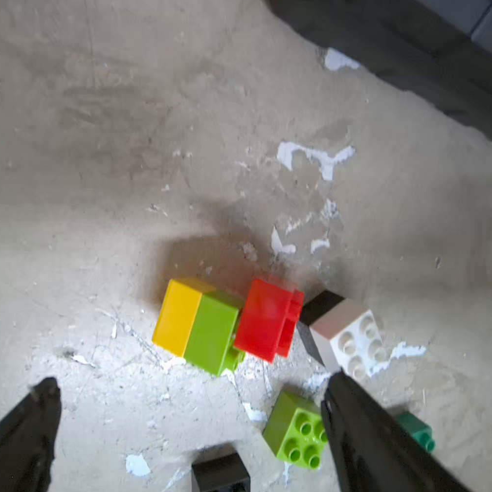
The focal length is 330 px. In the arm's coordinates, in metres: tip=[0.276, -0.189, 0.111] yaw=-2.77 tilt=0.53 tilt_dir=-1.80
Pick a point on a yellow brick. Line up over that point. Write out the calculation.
Yellow brick: pixel (186, 289)
Where the gripper would land: (147, 295)
Error right in the picture ≈ 0.016 m
Error up in the picture ≈ 0.010 m
Picture right, in the arm's axes = (cos(yaw), sin(yaw)) = (cos(-2.77), sin(-2.77)) = (-0.932, -0.363)
Picture up, in the arm's axes = (-sin(yaw), cos(yaw)) = (0.363, -0.932)
Move = error right × picture right + error up × picture up = 0.016 × (-0.932, -0.363) + 0.010 × (0.363, -0.932) = (-0.011, -0.015) m
New position = tip + move = (0.276, -0.189) + (-0.011, -0.015) = (0.265, -0.204) m
Length of the move = √((-0.011)² + (-0.015)²) = 0.019 m
Lined up to begin with (within 0.02 m)? 0.019 < 0.02, so yes
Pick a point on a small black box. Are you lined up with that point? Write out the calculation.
Small black box: pixel (219, 477)
Where the gripper would land: (147, 295)
Error right in the picture ≈ 0.040 m
Error up in the picture ≈ -0.103 m
Picture right, in the arm's axes = (cos(yaw), sin(yaw)) = (cos(-2.77), sin(-2.77)) = (-0.932, -0.363)
Picture up, in the arm's axes = (-sin(yaw), cos(yaw)) = (0.363, -0.932)
Move = error right × picture right + error up × picture up = 0.040 × (-0.932, -0.363) + (-0.103) × (0.363, -0.932) = (-0.075, 0.081) m
New position = tip + move = (0.276, -0.189) + (-0.075, 0.081) = (0.201, -0.108) m
Length of the move = √((-0.075)² + 0.081²) = 0.110 m
Lined up (within 0.02 m)? 0.110 ≥ 0.02, so no
